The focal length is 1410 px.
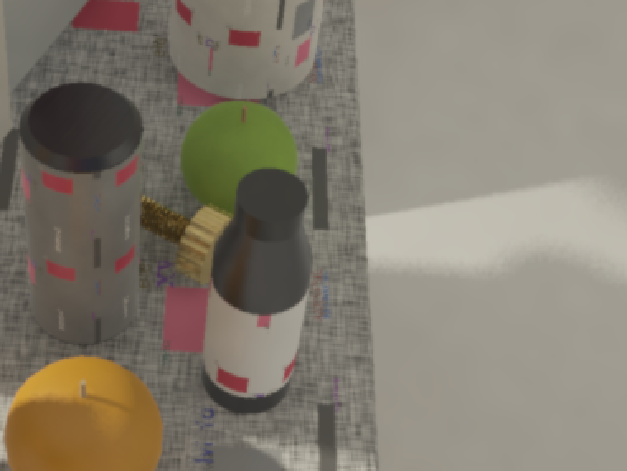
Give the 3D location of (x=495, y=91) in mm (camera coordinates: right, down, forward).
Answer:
(246, -194, 1933)

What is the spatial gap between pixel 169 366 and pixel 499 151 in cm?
122.9

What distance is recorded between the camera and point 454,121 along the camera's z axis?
188.7 centimetres

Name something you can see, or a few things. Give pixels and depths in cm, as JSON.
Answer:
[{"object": "can", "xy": [83, 210], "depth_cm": 60.6}, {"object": "bottle", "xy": [258, 294], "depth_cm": 60.2}]

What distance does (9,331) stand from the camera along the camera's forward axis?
0.69 m

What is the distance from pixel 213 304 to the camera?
62.7cm

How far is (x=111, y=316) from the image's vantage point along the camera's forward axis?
0.67 meters

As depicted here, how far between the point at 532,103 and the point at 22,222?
128.6 cm

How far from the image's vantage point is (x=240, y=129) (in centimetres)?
71.4

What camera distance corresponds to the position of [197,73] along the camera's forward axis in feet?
2.61

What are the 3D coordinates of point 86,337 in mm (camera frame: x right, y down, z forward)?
(-110, 49, 678)

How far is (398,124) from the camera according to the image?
6.140ft

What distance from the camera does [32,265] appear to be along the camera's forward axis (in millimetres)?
654

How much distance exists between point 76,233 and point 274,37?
20.2 cm
